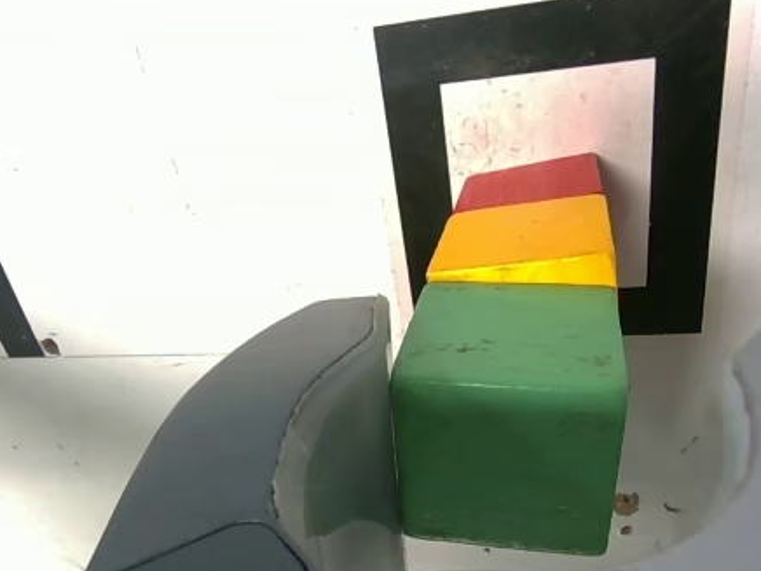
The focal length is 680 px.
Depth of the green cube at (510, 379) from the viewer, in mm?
114
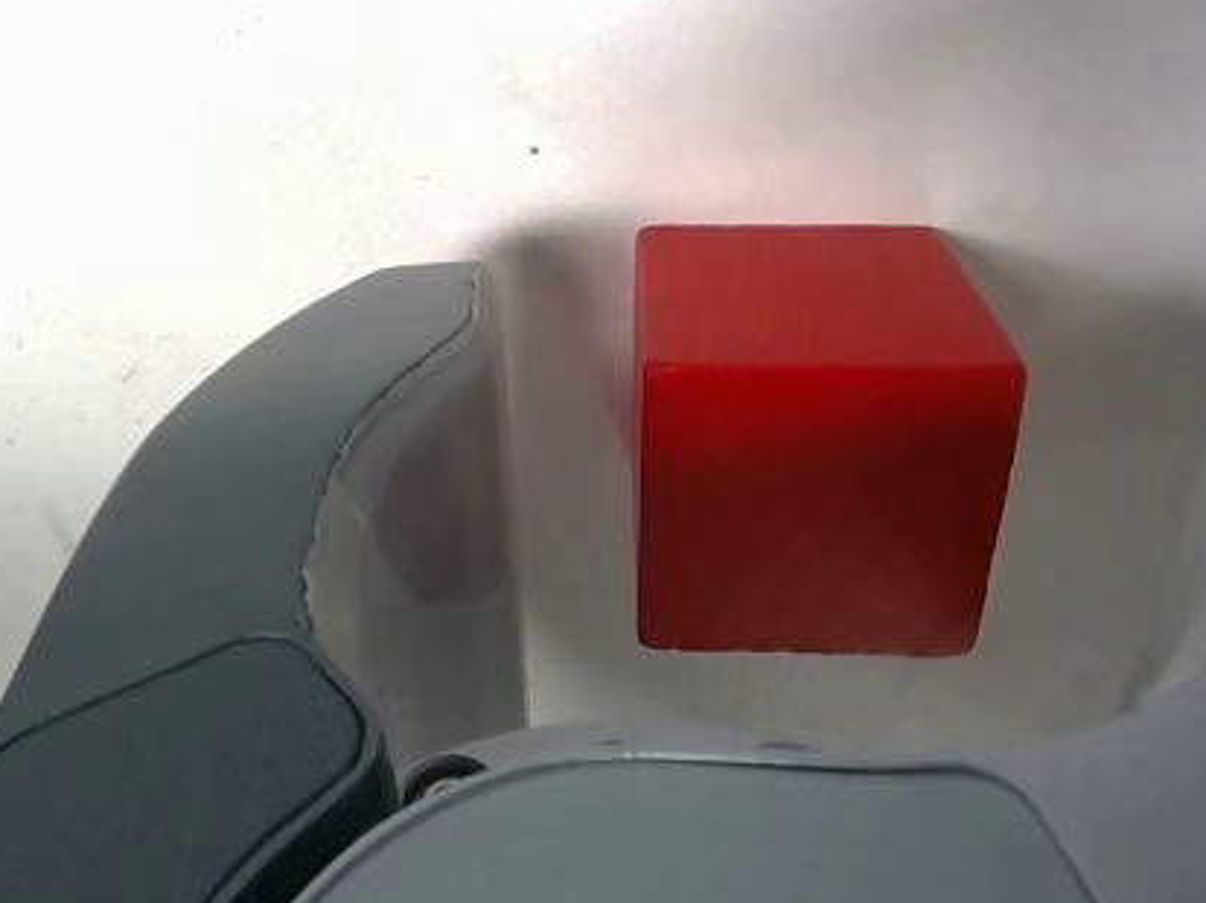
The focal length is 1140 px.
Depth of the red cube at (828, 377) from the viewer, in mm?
116
